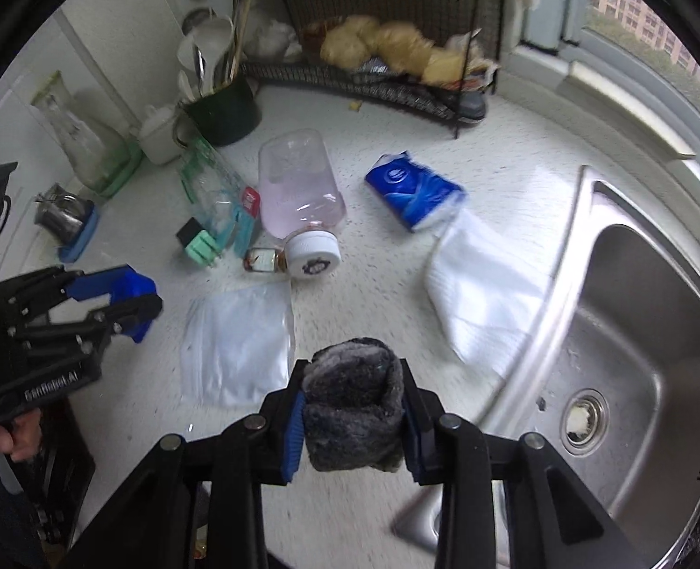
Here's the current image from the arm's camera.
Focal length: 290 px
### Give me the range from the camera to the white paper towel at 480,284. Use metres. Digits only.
0.195

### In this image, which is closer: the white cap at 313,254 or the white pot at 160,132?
white cap

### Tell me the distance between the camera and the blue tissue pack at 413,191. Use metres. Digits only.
0.224

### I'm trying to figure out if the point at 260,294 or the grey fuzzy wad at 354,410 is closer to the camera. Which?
grey fuzzy wad at 354,410

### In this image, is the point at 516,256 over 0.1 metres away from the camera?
yes

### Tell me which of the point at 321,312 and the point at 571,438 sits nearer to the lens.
point at 321,312

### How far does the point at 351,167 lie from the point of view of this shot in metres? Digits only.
0.258

